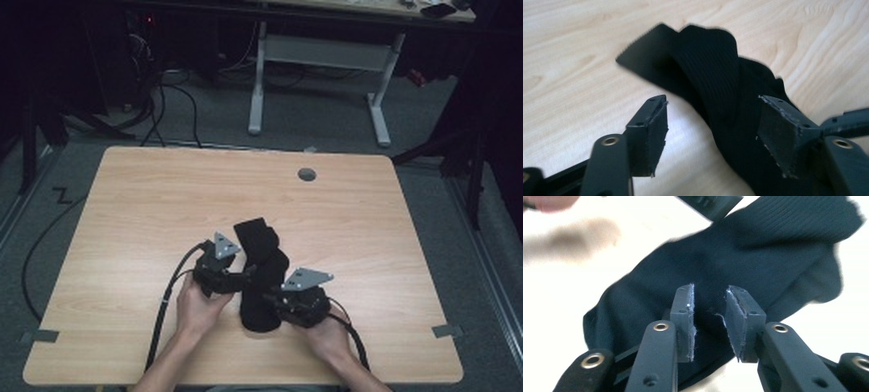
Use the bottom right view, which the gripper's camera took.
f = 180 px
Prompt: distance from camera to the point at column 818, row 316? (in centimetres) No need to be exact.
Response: The range from the camera to the point at column 818, row 316 is 13 cm.

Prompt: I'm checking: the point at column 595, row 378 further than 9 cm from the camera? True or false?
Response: False.

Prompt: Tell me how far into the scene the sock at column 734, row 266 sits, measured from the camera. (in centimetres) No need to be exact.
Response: The camera is separated from the sock at column 734, row 266 by 13 cm.

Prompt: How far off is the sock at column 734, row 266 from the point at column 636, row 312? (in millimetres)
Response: Straight-line distance, the point at column 636, row 312 to the sock at column 734, row 266: 75 mm.

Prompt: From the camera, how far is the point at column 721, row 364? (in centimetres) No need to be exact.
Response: The camera sees the point at column 721, row 364 at a depth of 10 cm.

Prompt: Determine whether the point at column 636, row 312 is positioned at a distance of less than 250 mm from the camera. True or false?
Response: True.

